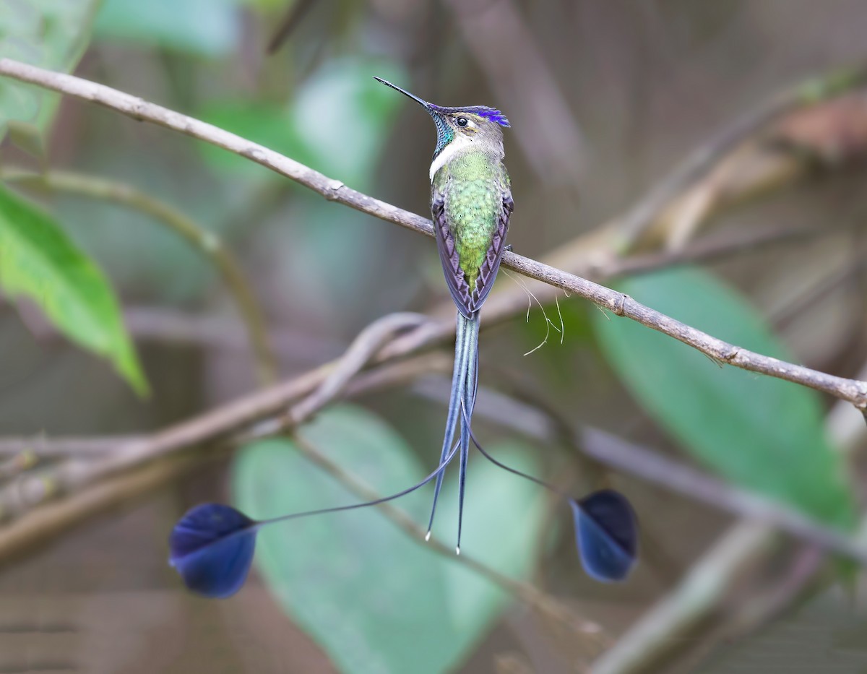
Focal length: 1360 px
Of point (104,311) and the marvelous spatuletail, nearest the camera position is the marvelous spatuletail.
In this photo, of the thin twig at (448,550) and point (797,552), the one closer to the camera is the thin twig at (448,550).
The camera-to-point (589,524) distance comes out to 15.5 in.
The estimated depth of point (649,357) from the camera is 23.4 in.
